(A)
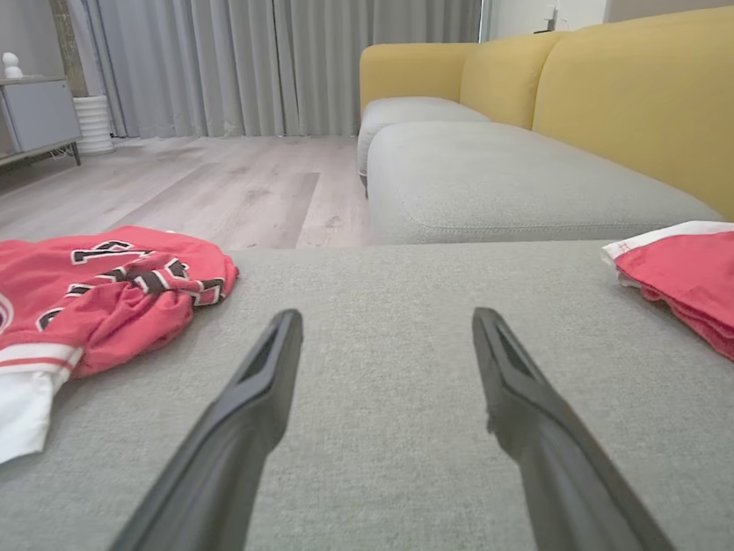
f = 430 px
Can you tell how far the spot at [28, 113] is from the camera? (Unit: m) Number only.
2.24
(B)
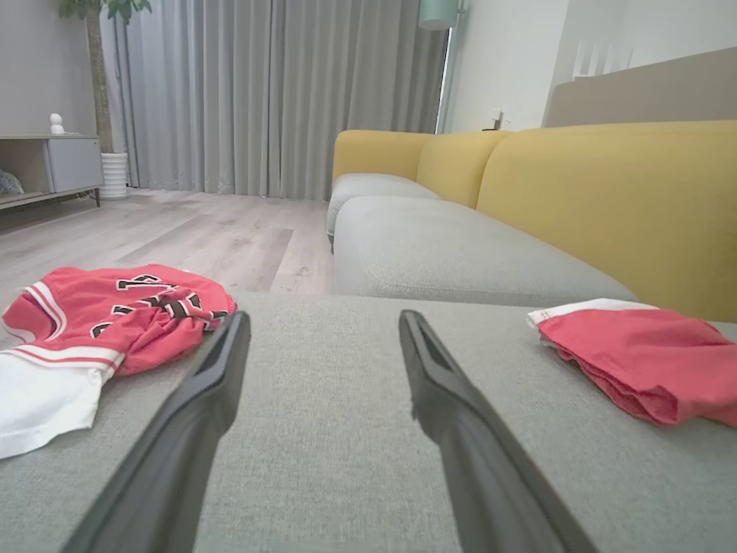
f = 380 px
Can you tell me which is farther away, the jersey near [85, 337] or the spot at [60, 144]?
spot at [60, 144]
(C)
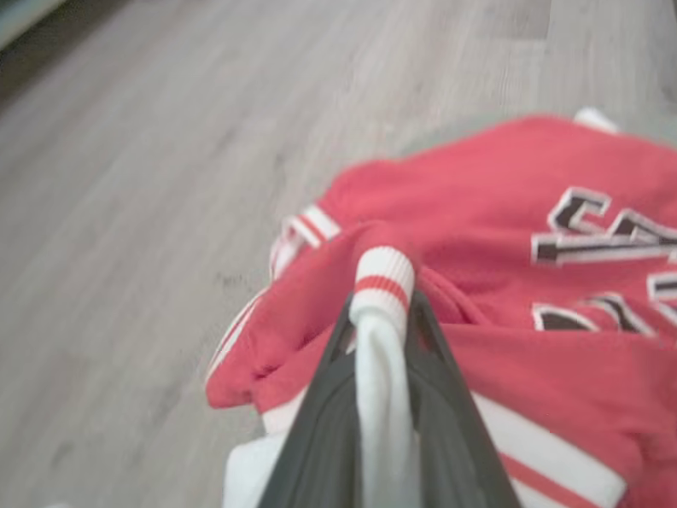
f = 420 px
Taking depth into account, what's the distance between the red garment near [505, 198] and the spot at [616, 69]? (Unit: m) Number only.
0.92
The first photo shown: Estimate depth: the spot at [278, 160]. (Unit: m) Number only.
2.79
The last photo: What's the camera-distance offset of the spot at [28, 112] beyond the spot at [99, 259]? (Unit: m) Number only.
0.46
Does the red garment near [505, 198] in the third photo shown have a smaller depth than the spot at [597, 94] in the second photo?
Yes.
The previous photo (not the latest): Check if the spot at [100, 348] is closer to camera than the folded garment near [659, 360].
Yes.
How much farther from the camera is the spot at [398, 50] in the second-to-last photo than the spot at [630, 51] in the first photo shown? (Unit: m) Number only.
2.51
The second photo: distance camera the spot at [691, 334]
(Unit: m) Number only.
0.35
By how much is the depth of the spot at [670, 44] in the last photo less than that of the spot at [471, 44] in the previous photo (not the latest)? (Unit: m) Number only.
2.14
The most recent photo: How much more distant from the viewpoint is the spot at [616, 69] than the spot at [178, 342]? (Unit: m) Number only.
0.11
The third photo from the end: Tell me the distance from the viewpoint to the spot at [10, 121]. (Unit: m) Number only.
2.14
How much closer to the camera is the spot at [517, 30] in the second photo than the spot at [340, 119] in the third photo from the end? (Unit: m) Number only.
1.46
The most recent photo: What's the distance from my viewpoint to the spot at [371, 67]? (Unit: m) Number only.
1.04
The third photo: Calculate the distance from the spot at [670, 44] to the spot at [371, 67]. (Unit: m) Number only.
0.68
